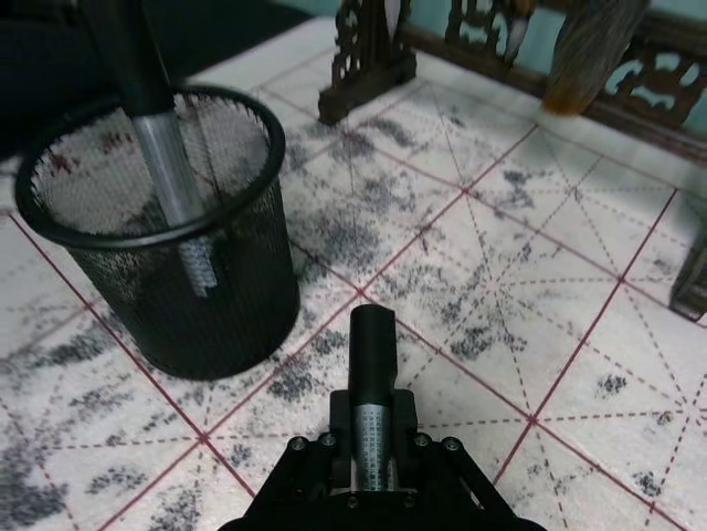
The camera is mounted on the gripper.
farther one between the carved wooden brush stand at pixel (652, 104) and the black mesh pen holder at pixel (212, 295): carved wooden brush stand
